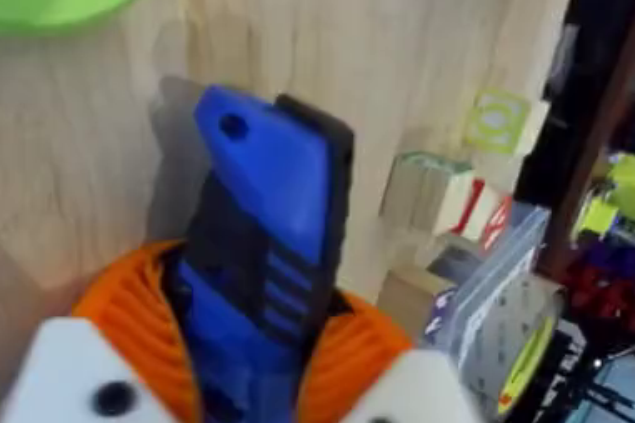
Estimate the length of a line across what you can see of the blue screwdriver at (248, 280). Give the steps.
True size ≈ 4.7 cm
Endpoints: (171, 268), (333, 294)
Apparent size = √((333 − 171)² + (294 − 268)²) = 164 px
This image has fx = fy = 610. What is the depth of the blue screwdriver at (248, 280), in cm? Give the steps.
Depth = focal length × true size ÷ apparent size = 610 × 4.7 ÷ 164 = 17.5 cm
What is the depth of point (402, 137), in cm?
28.4
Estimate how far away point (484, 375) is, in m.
0.390
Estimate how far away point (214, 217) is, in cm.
17.3
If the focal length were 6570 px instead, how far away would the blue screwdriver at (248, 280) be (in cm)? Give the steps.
Depth = focal length × true size ÷ apparent size = 6570 × 4.7 ÷ 164 = 188.3 cm
